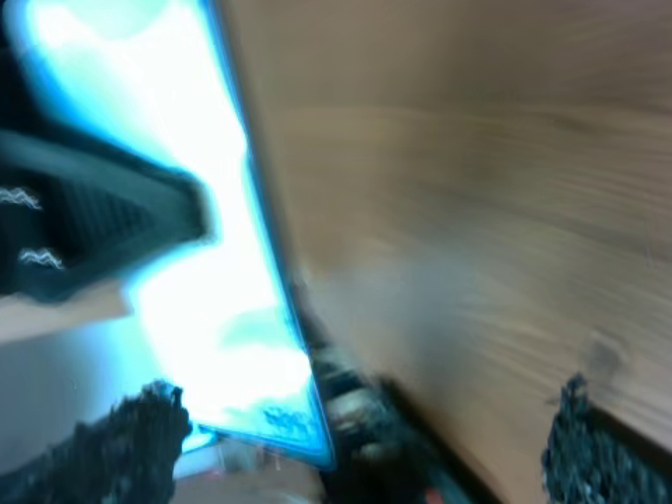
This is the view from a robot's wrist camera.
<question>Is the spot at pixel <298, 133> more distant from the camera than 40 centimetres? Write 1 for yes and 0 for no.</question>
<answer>1</answer>
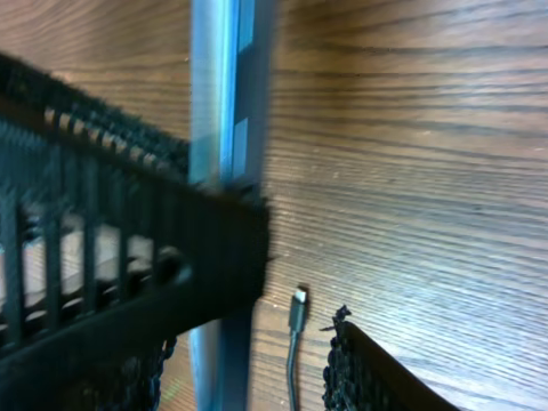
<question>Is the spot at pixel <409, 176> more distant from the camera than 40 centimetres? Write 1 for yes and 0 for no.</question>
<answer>0</answer>
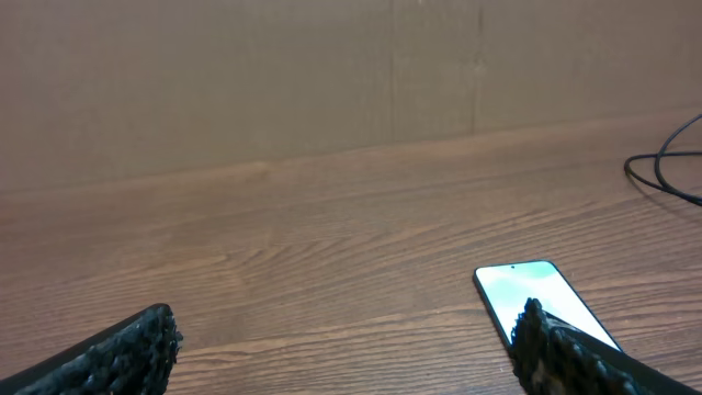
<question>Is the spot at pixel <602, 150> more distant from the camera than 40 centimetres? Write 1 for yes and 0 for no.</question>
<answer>1</answer>
